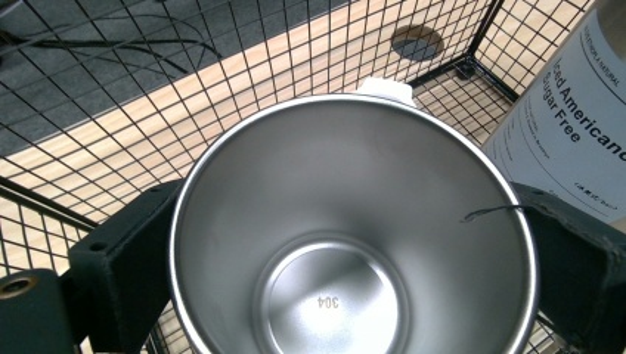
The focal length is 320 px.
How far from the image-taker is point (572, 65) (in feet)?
0.355

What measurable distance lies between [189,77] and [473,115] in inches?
9.66

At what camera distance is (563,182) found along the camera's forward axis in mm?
120

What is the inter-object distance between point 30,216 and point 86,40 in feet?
4.224

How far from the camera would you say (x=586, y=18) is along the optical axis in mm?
107

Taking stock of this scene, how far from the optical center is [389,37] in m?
0.303

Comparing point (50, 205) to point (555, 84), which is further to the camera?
point (50, 205)

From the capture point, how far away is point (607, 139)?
0.100 meters

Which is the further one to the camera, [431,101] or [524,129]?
[431,101]

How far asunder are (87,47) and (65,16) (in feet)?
0.759

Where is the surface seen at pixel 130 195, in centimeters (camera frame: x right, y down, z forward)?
(-13.5, 1.3, 23.7)

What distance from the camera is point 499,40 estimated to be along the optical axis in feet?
0.963

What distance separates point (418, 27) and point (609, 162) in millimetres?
248

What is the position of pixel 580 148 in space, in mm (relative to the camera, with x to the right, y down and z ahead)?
(91, -10, 108)

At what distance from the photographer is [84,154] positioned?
0.829ft

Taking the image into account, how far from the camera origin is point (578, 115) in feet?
0.350

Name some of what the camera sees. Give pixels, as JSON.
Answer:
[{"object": "tumbler", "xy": [343, 186]}, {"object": "cup", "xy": [347, 227]}]

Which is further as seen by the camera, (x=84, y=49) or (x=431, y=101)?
(x=84, y=49)
